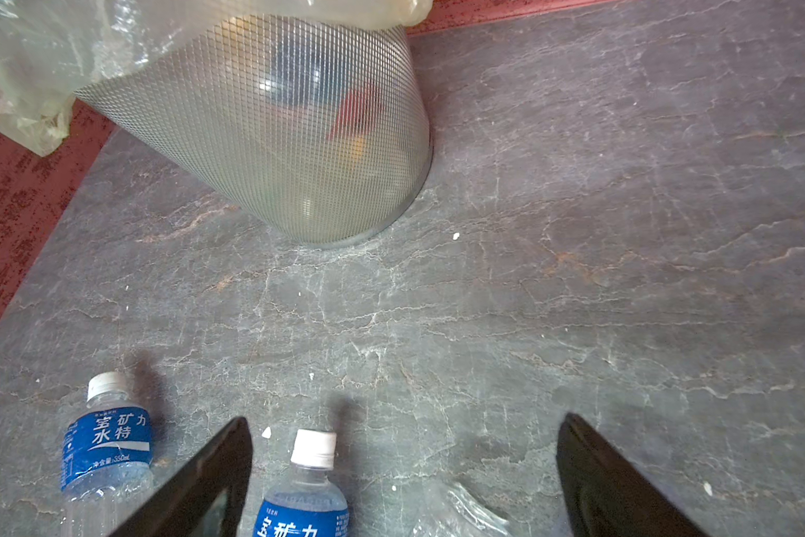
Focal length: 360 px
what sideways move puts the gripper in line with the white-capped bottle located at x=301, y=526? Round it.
Left: 6 centimeters
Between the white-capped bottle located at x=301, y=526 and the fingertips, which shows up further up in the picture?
The fingertips
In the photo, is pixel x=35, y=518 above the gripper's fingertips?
No
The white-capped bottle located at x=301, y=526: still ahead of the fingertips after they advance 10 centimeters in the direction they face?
No
